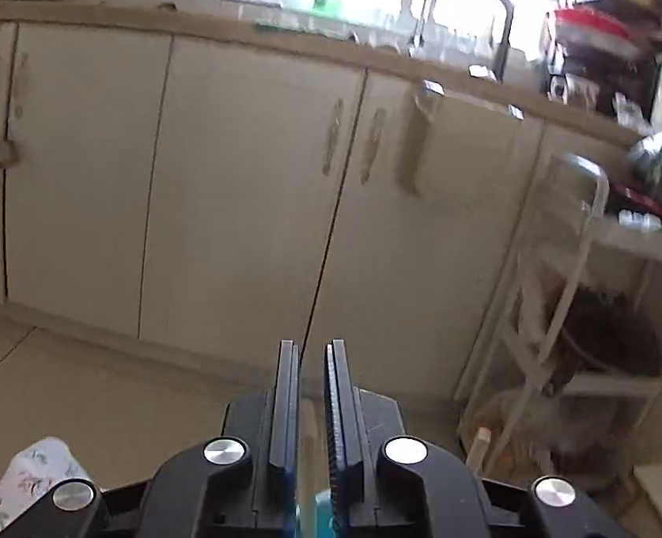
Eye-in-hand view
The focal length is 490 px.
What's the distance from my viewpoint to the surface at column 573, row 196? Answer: 29.2 inches.
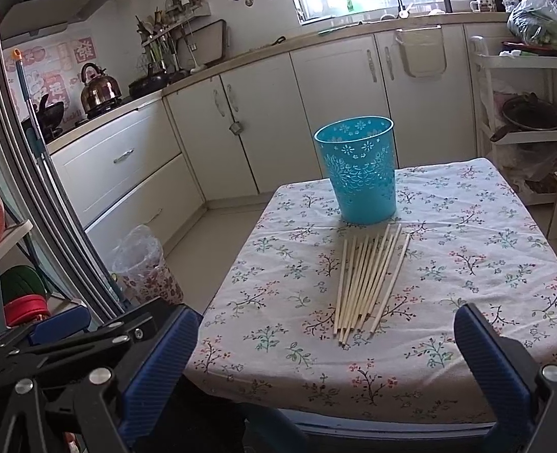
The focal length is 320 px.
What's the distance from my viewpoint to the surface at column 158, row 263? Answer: 43.1 inches.
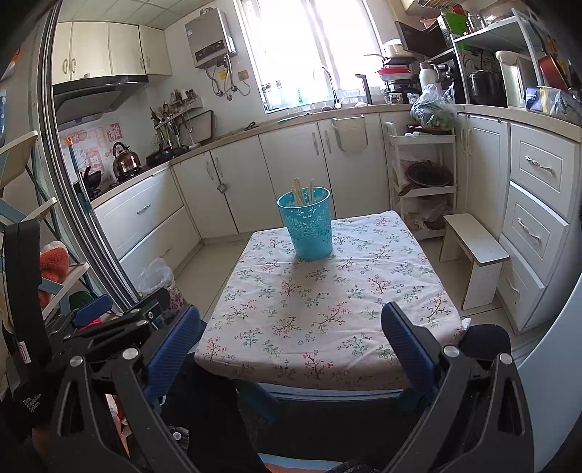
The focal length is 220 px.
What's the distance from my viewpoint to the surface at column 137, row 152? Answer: 62.4 inches.
